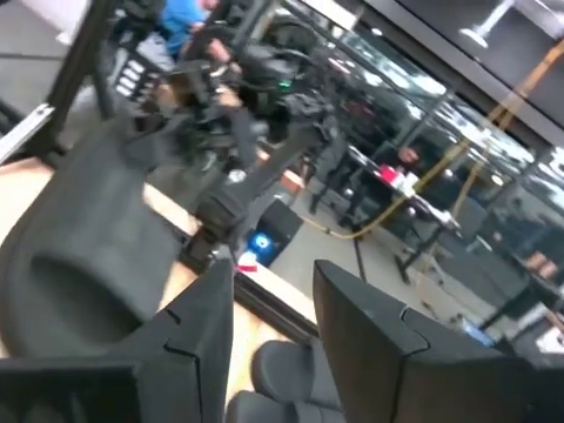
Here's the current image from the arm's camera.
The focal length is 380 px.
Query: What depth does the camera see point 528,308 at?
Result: 4043 mm.
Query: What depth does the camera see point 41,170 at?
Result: 662 mm.
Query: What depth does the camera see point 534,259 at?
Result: 4081 mm.
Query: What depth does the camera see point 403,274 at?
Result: 4671 mm.
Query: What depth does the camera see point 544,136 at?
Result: 4387 mm.
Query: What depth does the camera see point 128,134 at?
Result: 380 mm.
